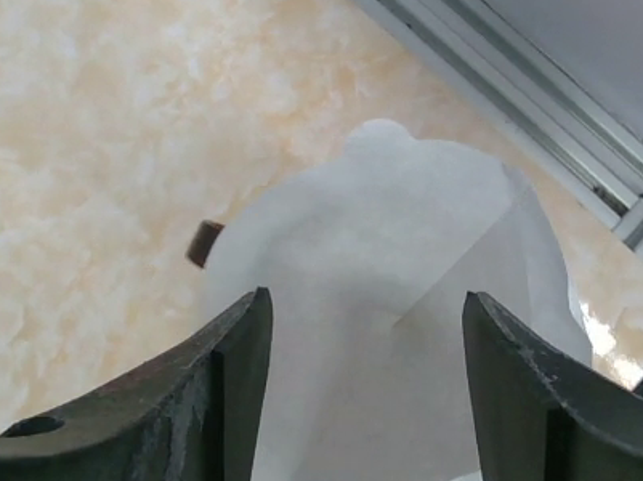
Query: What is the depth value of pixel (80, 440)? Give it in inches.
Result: 2.8 in
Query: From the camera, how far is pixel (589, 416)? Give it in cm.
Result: 7.5 cm
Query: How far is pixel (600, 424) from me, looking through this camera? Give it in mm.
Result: 72 mm
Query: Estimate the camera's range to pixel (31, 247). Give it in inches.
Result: 16.2 in
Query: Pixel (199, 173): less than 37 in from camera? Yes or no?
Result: Yes
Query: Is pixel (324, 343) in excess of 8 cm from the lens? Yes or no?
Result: Yes
